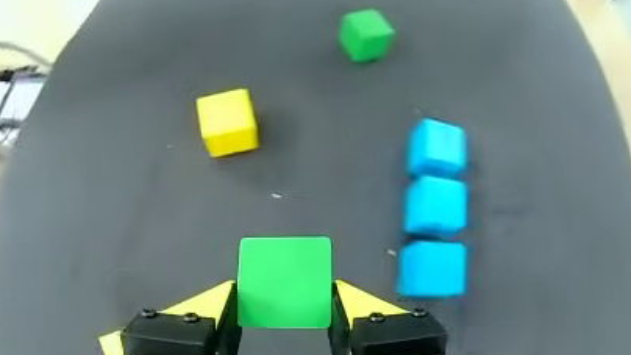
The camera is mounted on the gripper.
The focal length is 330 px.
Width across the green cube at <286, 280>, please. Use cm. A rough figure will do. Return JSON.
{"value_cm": 3}
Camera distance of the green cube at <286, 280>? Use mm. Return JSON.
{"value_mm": 99}
